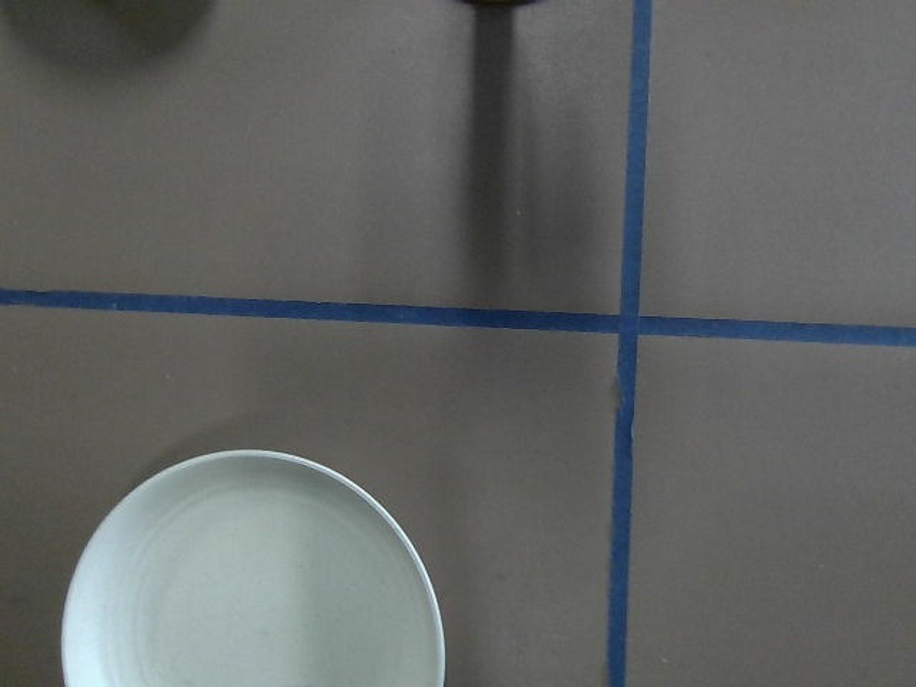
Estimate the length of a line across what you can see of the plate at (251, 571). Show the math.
Actual span ≈ 18.5 cm
Opposite edges: (76, 568), (424, 568)
Span in pixels = 424 − 76 = 348 px
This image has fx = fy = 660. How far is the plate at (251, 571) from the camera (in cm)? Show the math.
Distance from the camera = focal length × actual span ÷ span in pixels = 660 × 18.5 ÷ 348 = 35.1 cm
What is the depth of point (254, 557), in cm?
36.6
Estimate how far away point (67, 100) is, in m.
0.383
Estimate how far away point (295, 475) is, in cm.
36.0
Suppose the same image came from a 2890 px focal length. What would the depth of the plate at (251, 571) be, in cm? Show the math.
Distance from the camera = focal length × actual span ÷ span in pixels = 2890 × 18.5 ÷ 348 = 153.6 cm
